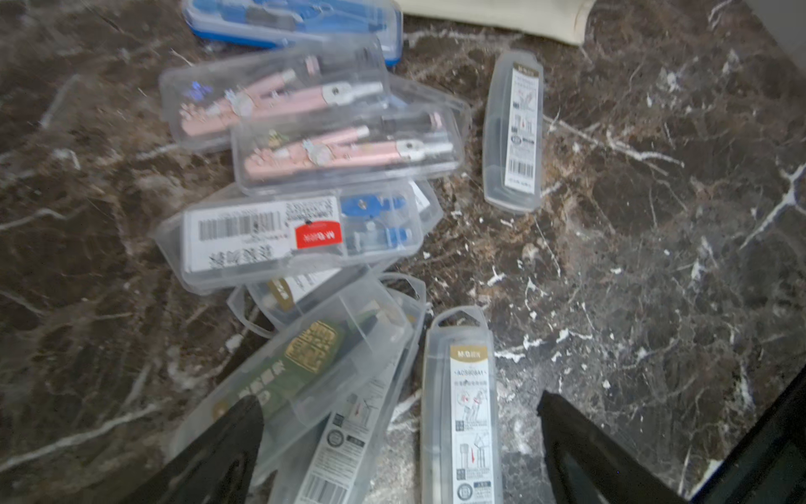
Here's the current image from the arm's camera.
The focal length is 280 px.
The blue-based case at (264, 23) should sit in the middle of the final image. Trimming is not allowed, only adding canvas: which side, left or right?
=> Left
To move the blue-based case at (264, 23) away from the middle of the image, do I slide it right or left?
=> Left
